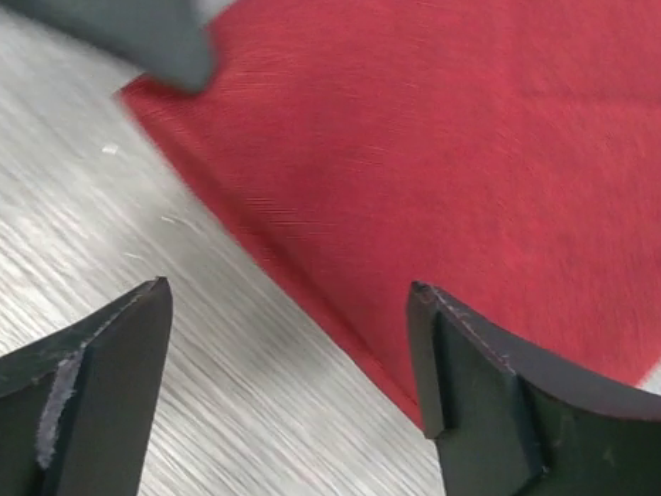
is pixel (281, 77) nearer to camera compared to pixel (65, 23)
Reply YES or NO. NO
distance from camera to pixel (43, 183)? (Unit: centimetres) 20.1 centimetres
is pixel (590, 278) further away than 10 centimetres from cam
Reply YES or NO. YES
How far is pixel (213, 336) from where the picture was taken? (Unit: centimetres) 21.2 centimetres
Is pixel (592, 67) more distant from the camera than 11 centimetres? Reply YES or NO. YES
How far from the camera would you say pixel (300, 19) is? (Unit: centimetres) 21.0 centimetres
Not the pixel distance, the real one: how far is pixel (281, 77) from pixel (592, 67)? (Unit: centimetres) 13.3 centimetres
